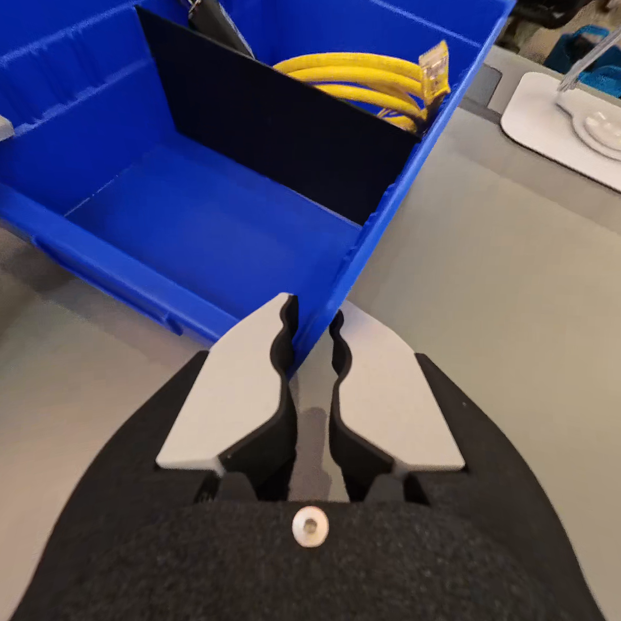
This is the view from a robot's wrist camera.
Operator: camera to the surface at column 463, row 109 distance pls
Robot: 0.34 metres from the camera.
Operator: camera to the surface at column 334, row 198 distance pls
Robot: 0.22 metres from the camera.
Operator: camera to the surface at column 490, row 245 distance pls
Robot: 0.25 metres from the camera.
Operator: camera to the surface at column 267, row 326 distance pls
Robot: 0.10 metres from the camera.
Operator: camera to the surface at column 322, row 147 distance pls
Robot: 0.20 metres from the camera.
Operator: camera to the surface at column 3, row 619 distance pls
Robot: 0.12 metres from the camera.
